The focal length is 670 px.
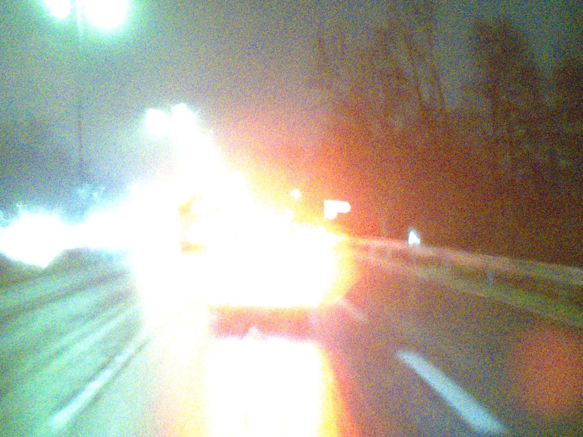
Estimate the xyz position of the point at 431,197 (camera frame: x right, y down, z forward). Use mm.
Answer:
(6996, -977, 33952)

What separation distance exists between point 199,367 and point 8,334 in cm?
336

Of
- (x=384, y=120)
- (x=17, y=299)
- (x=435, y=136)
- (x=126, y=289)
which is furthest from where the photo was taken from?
(x=435, y=136)

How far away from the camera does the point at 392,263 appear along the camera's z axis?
2620 centimetres

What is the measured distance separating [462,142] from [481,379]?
28628 mm

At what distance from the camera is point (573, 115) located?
121 feet

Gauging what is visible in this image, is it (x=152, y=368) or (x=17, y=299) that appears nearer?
(x=152, y=368)

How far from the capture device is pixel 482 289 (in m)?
15.7

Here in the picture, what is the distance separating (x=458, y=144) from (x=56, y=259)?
2093 centimetres

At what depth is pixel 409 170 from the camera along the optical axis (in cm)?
3416

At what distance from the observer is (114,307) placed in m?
12.0

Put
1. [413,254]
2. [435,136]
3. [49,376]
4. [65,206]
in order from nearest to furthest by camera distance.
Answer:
[49,376]
[413,254]
[65,206]
[435,136]

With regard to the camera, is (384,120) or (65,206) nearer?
(65,206)

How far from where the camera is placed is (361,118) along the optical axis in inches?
1286

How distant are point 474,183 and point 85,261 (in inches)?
746

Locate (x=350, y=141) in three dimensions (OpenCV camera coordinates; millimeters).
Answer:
(3087, -3838, 35575)

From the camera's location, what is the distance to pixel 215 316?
9885mm

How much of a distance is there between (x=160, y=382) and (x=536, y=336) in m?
5.70

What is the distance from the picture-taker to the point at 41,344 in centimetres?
830

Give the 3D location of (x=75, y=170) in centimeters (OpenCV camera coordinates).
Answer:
(-861, -182, 2658)

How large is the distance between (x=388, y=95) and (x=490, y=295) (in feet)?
65.2

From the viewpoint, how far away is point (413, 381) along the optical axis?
6751 mm

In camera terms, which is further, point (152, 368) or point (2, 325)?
point (2, 325)
